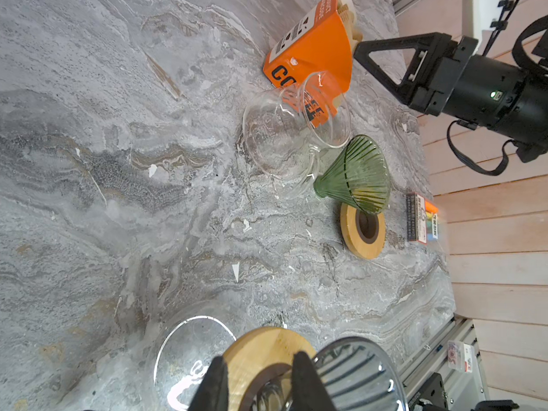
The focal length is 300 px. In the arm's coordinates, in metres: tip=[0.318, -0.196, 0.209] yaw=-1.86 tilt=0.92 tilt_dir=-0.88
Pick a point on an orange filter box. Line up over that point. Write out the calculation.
Orange filter box: at (316, 47)
Where the gripper would land: (115, 317)
Gap right in the picture: about 0.166 m
Gap up in the picture: about 0.272 m
Picture right, in the arm's axes = (cos(yaw), sin(yaw)) = (cos(-1.86), sin(-1.86)) = (-0.285, -0.958)
Picture up, in the arm's axes = (-sin(yaw), cos(yaw)) = (0.958, -0.285)
Move = gap right * picture right + gap up * picture up = 0.166 * (-0.285, -0.958) + 0.272 * (0.958, -0.285) = (0.213, -0.237) m
Target = tip + move = (0.318, -0.196) + (0.213, -0.237) = (0.531, -0.433) m
Distance to move = sqrt(0.213^2 + (-0.237)^2) = 0.319 m
Lined up before the move (within 0.02 m)? 0.319 >= 0.02, so no
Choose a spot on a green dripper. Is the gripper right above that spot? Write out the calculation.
Green dripper: at (360, 163)
Where the gripper would land: (115, 317)
Gap right in the picture: about 0.280 m
Gap up in the picture: about 0.174 m
Picture right, in the arm's axes = (cos(yaw), sin(yaw)) = (cos(-1.86), sin(-1.86)) = (-0.285, -0.958)
Picture up, in the arm's axes = (-sin(yaw), cos(yaw)) = (0.958, -0.285)
Move = gap right * picture right + gap up * picture up = 0.280 * (-0.285, -0.958) + 0.174 * (0.958, -0.285) = (0.087, -0.318) m
Target = tip + move = (0.318, -0.196) + (0.087, -0.318) = (0.405, -0.514) m
Distance to move = sqrt(0.087^2 + (-0.318)^2) = 0.330 m
Lined up (within 0.02 m)? 0.330 >= 0.02, so no
